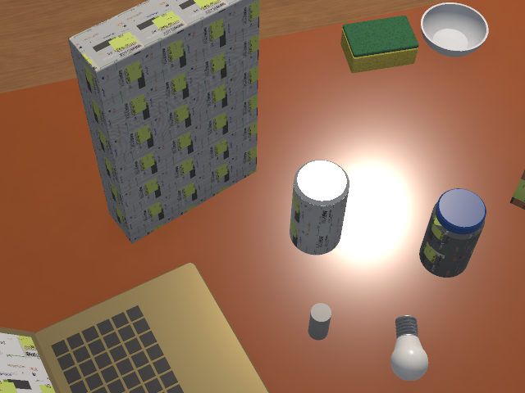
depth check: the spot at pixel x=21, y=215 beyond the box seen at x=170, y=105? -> Yes
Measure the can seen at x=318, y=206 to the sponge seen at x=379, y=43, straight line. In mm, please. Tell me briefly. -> roughly 357 millimeters
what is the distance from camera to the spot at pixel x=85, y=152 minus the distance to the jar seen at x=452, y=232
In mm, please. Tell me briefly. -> 183 millimeters behind.
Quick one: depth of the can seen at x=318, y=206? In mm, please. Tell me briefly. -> The depth is 1014 millimeters.
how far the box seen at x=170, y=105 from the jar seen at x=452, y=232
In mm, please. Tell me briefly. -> Around 356 millimeters.
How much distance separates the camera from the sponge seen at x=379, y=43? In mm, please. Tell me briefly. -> Close to 1263 millimeters.
